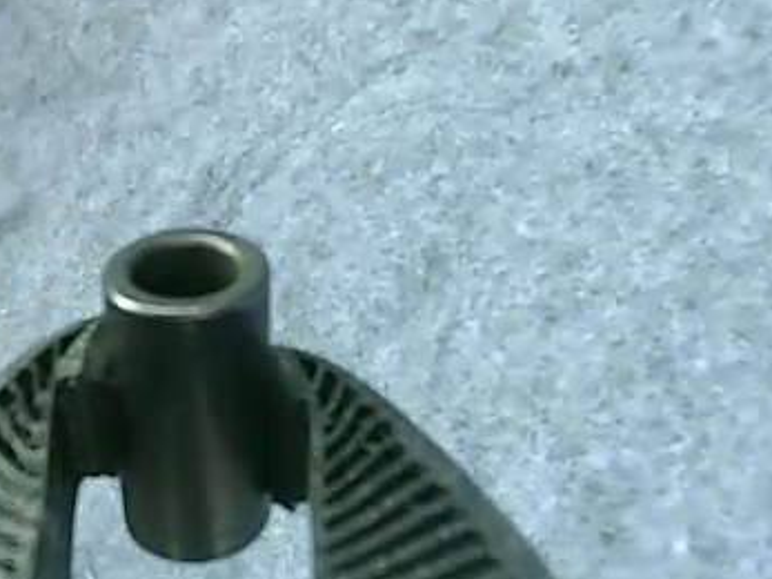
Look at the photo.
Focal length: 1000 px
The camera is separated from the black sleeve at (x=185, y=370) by 106 millimetres.
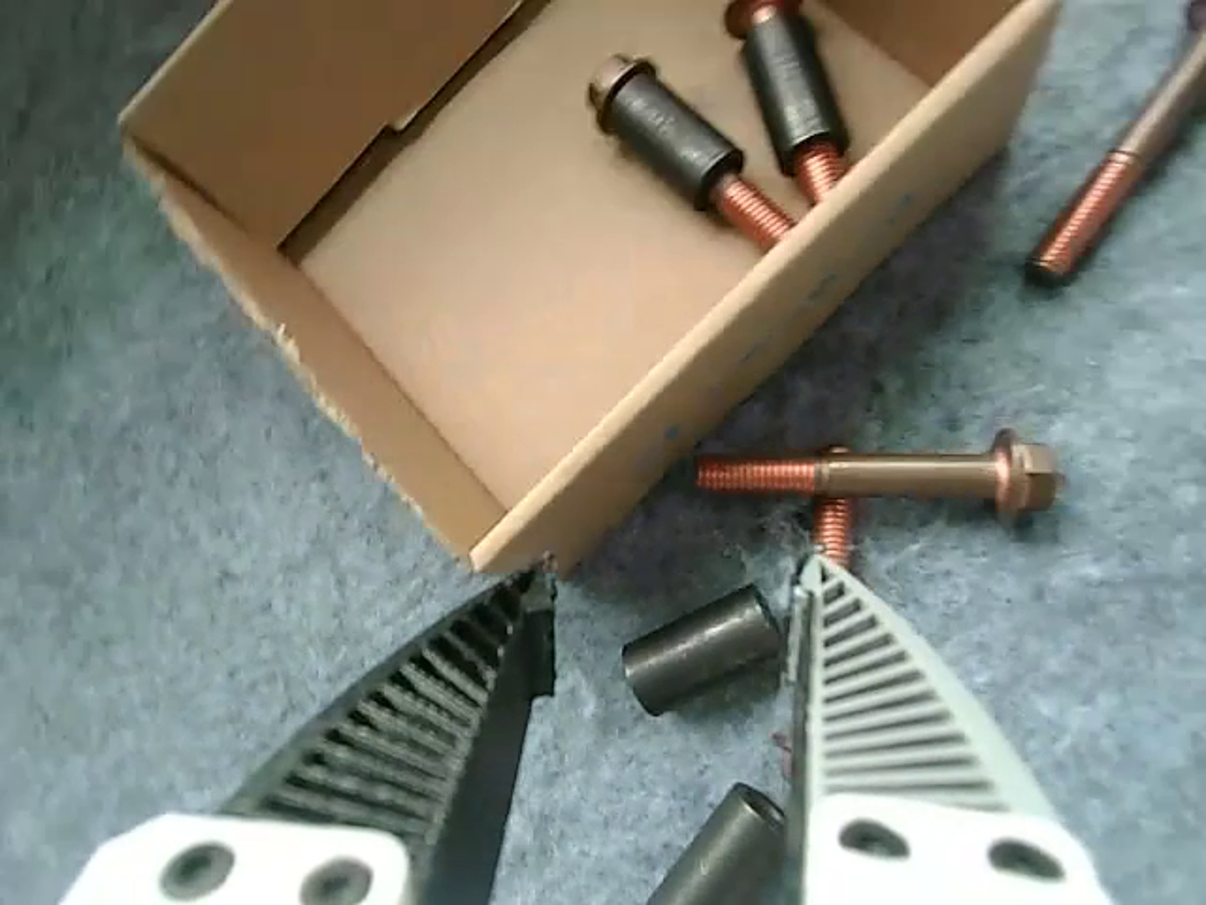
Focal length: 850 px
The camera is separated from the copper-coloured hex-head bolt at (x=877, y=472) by 187 millimetres.
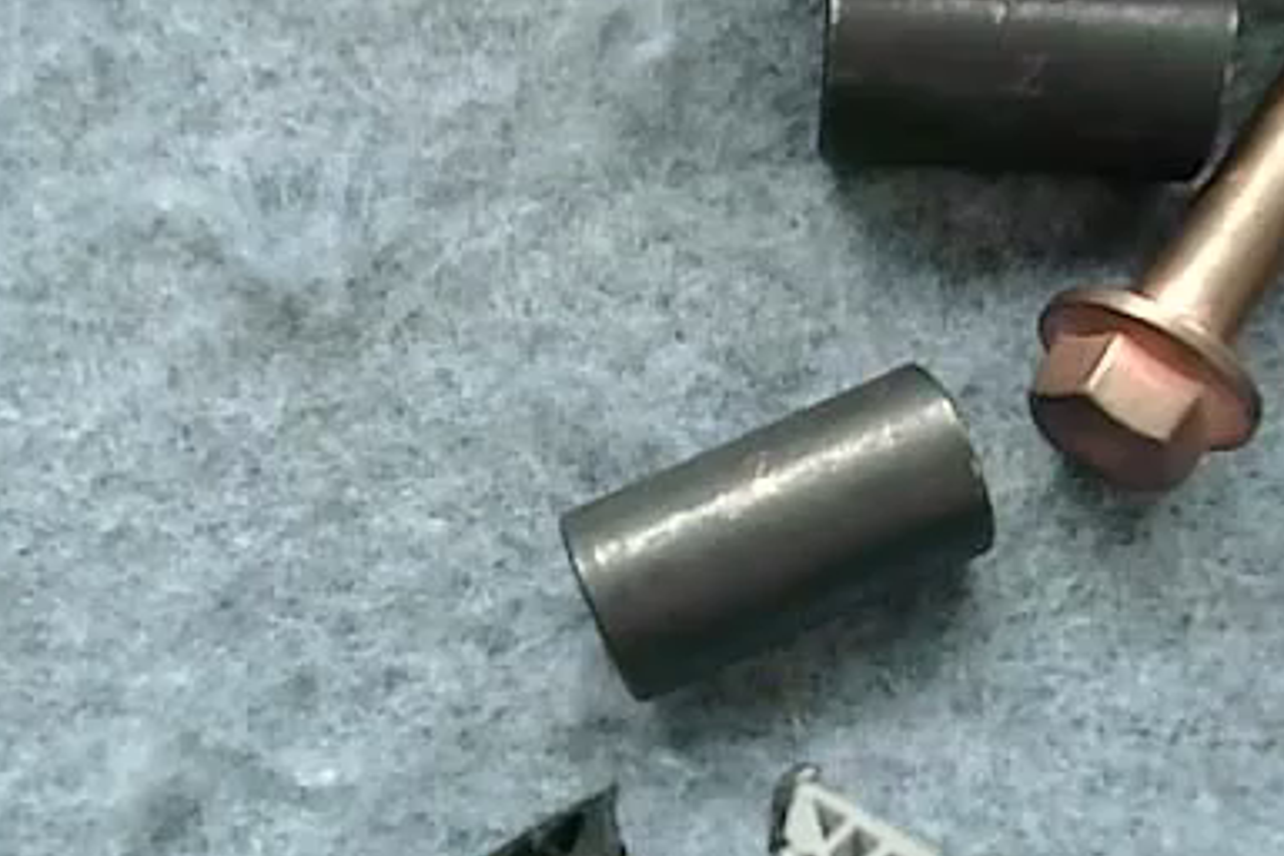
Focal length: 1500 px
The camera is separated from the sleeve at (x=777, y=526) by 125 millimetres.
